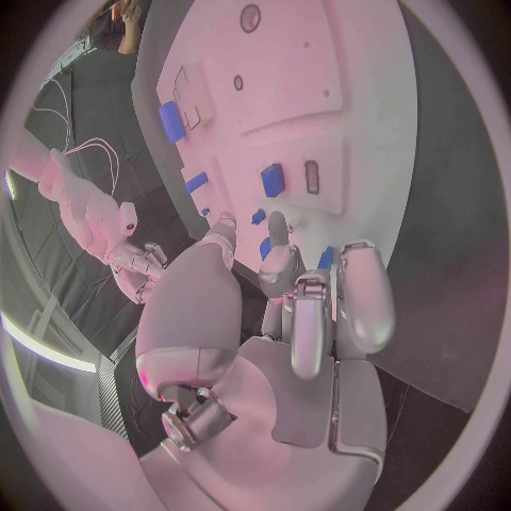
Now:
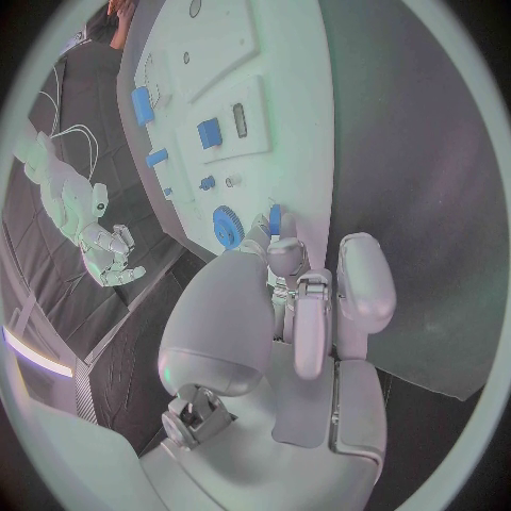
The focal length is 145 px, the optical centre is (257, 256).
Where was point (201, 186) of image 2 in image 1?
[253, 222]
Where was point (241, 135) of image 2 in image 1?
[310, 191]
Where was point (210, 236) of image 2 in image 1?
[251, 258]
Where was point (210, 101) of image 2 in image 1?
[272, 143]
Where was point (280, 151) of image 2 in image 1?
[350, 215]
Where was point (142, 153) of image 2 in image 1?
[169, 166]
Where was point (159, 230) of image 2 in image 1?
[182, 233]
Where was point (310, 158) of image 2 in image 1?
[378, 228]
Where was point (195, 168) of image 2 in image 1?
[242, 199]
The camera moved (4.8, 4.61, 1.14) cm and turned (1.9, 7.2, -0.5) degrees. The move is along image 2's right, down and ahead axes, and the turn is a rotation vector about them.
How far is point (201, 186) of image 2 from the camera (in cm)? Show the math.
Same point in image 1: (253, 222)
Lens distortion: too large to triangulate
Depth by eye ≈ 18.0 cm
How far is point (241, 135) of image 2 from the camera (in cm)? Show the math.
Same point in image 1: (310, 191)
Lens distortion: too large to triangulate
Depth by eye ≈ 11.4 cm
